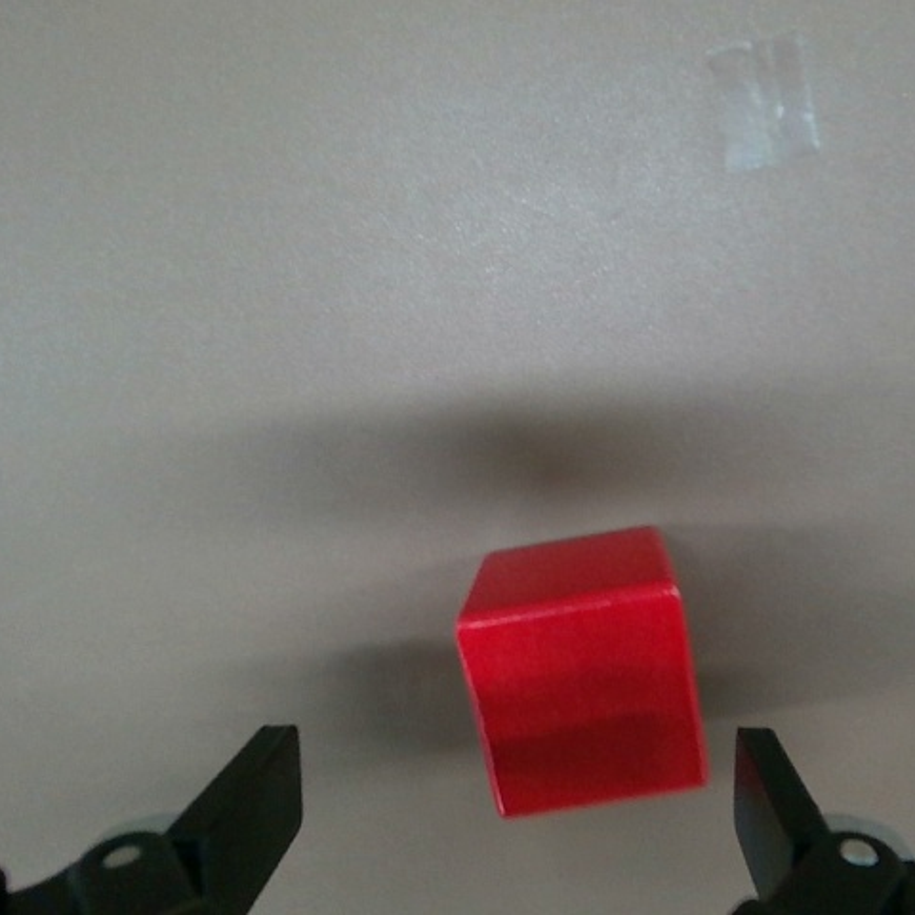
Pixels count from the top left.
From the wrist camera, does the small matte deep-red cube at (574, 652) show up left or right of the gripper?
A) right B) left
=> A)
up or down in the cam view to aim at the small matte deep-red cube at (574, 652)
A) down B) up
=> B)
